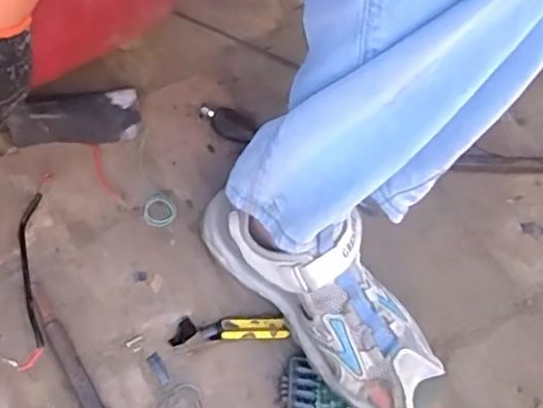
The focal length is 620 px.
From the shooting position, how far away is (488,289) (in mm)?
657

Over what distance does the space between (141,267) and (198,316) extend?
7.4cm

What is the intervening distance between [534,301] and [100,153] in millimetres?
459

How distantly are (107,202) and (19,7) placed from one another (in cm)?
30.8

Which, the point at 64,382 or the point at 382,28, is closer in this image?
the point at 382,28

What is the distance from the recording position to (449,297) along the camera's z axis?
651mm

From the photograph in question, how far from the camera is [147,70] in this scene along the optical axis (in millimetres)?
682

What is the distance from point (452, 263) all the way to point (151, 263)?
0.982 ft

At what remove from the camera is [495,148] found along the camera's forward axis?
71.9 centimetres

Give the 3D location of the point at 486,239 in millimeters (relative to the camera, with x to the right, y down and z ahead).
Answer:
(211, 33, 671)

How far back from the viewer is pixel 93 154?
0.639m

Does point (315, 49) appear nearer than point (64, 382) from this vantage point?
Yes

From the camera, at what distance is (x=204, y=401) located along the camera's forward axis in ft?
1.933

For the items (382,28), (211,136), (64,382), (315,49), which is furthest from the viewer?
(211,136)

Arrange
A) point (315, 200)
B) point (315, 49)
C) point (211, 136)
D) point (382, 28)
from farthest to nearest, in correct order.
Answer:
point (211, 136), point (315, 200), point (315, 49), point (382, 28)

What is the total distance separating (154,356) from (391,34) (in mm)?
383

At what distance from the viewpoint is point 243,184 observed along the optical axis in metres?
0.534

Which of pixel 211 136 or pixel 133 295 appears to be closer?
pixel 133 295

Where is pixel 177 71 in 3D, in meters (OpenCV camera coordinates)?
(-0.108, -0.150, 0.687)

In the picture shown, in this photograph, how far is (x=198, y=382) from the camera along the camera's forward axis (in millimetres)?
595

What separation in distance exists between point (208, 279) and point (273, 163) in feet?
0.608

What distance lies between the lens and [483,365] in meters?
0.638

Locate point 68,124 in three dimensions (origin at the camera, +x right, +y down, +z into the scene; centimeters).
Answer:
(-21.6, -8.4, 63.3)
